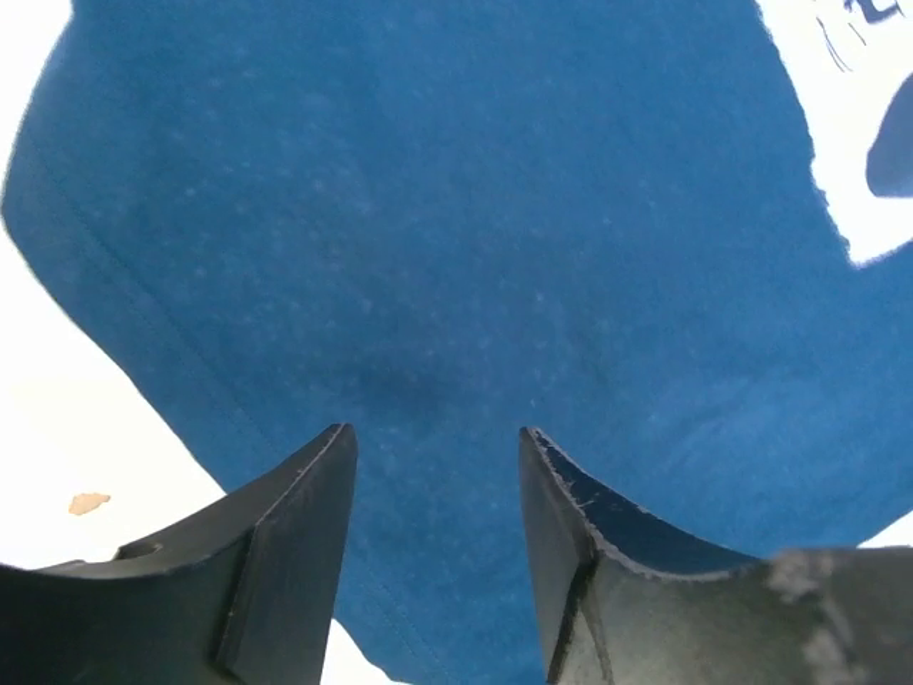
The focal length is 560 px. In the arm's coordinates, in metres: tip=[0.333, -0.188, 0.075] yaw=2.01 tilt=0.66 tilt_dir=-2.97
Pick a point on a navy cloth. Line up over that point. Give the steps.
Navy cloth: pixel (442, 227)
Where the gripper would land: (408, 378)
Gap right in the picture ≈ 0.014 m
Gap up in the picture ≈ 0.055 m
Picture right, in the arm's axes = (cos(yaw), sin(yaw)) = (cos(2.01), sin(2.01)) = (-0.425, 0.905)
Picture up, in the arm's axes = (-sin(yaw), cos(yaw)) = (-0.905, -0.425)
Move = gap right × picture right + gap up × picture up = 0.014 × (-0.425, 0.905) + 0.055 × (-0.905, -0.425) = (-0.056, -0.011) m
Target = tip + move = (0.333, -0.188) + (-0.056, -0.011) = (0.277, -0.199) m
Length of the move = √((-0.056)² + (-0.011)²) = 0.057 m
Already lined up (within 0.02 m)? 0.057 ≥ 0.02, so no
